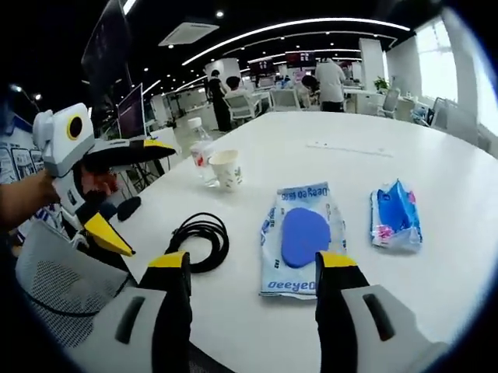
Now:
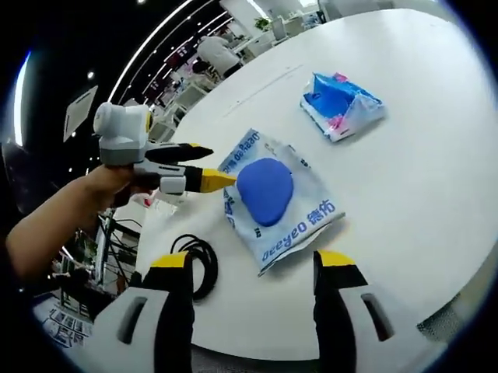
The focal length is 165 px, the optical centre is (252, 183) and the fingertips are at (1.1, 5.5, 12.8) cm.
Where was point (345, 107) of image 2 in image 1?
[397, 226]
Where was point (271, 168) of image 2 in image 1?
[318, 225]
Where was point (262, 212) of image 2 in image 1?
[290, 252]
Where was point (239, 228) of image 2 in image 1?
[264, 248]
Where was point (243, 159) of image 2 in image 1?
[303, 200]
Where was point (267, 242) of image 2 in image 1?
[279, 275]
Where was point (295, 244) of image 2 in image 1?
[300, 293]
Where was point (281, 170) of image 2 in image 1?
[324, 233]
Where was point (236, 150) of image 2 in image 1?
[303, 189]
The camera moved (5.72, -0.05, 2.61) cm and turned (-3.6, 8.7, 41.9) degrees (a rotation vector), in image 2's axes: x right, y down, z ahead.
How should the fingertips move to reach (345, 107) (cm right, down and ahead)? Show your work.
Same point in image 1: (397, 226)
Lens distortion: too large to triangulate
Depth: about 18.7 cm
Right of the camera: about 13.0 cm
Down from the camera: about -10.7 cm
Offset = (right, down, depth) - fingertips = (13.0, -10.7, 18.7) - (1.1, 5.5, 12.8) = (11.9, -16.2, 5.9) cm
Would the fingertips close on that exact spot? no
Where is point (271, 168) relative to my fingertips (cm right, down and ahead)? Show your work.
Same point in image 1: (318, 225)
Lens distortion: too large to triangulate
Depth: about 22.7 cm
Right of the camera = (x - centre x) * depth / focal length = (271 - 252) * 22.7 / 165 = 2.6 cm
Down from the camera = (y - centre y) * depth / focal length = (168 - 183) * 22.7 / 165 = -2.1 cm
Offset = (right, down, depth) - fingertips = (2.6, -2.1, 22.7) - (1.1, 5.5, 12.8) = (1.5, -7.6, 9.9) cm
Would the fingertips close on that exact spot? no
